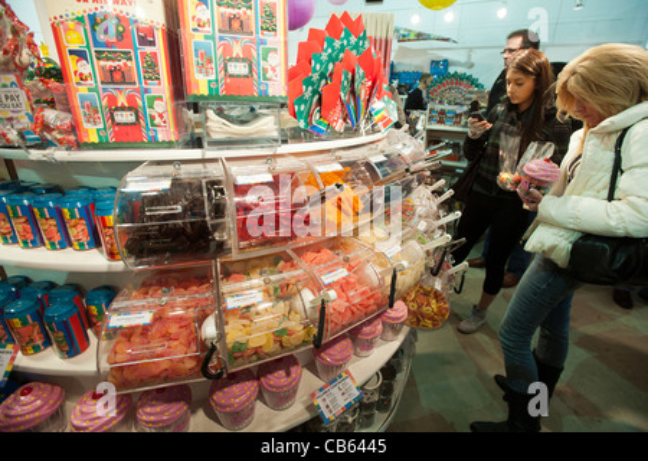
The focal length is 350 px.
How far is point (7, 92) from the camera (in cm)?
80.8
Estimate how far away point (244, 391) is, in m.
0.85
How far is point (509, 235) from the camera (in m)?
1.50
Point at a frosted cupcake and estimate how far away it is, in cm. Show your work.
Pixel: (235, 399)
Edges: (229, 428), (241, 370)
Apparent size = sqrt((241 - 229)**2 + (428 - 370)**2) = 59 px
Physical size ~ 14.1 cm
Depth = focal length * physical size / apparent size = 350 * 14.1 / 59 = 83.6 cm
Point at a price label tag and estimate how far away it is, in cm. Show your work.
Pixel: (336, 396)
Edges: (318, 412), (354, 379)
Apparent size = sqrt((354 - 318)**2 + (412 - 379)**2) = 49 px
Physical size ~ 12.7 cm
Depth = focal length * physical size / apparent size = 350 * 12.7 / 49 = 90.7 cm
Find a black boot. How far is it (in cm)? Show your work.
Pixel: (513, 418)
Edges: (473, 431), (527, 411)
Apparent size = sqrt((527 - 473)**2 + (431 - 411)**2) = 58 px
Physical size ~ 19.1 cm
Depth = focal length * physical size / apparent size = 350 * 19.1 / 58 = 115.3 cm
